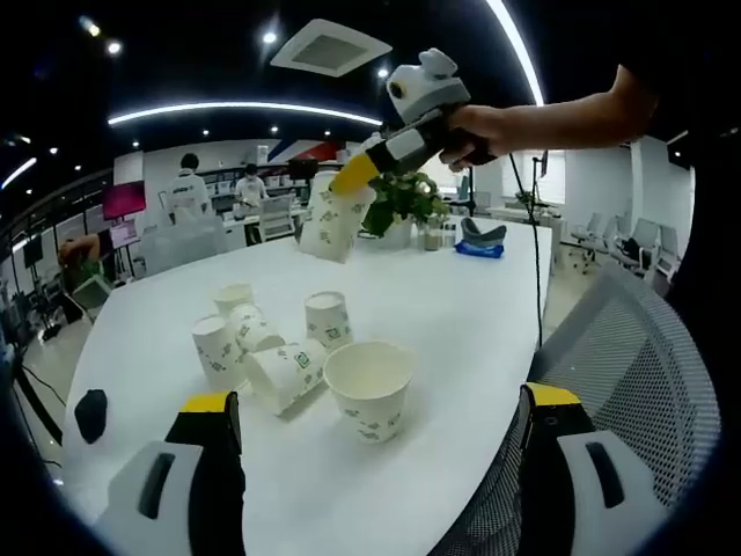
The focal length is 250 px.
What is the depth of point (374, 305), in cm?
47.9
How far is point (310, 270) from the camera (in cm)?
69.5
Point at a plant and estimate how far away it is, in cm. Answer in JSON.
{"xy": [405, 196], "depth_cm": 81.3}
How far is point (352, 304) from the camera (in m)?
0.486
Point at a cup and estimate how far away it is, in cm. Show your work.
Pixel: (328, 323)
Edges: (307, 326), (347, 317)
Span in pixels = sqrt((347 - 307)^2 + (326 - 317)^2) = 41 px
Physical span: about 5.2 cm
Distance from the camera = focal length * physical span / span in pixels = 250 * 5.2 / 41 = 31.7 cm
